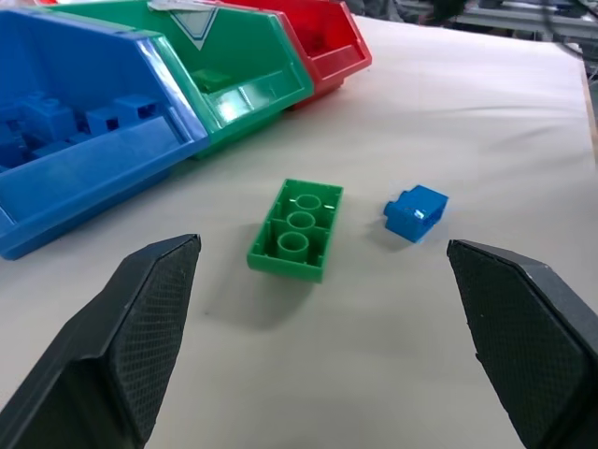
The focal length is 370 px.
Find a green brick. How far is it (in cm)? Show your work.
Position in the image: (291, 245)
Opposite edges: (264, 221), (331, 236)
Apparent size = √((331 - 264)² + (236 - 221)²) = 69 px
Actual size ≈ 3.1 cm
Distance from the camera = focal length × actual size / apparent size = 370 × 3.1 / 69 = 16.6 cm
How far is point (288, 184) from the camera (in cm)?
19.1
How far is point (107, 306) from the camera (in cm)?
6.4
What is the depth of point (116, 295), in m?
0.066
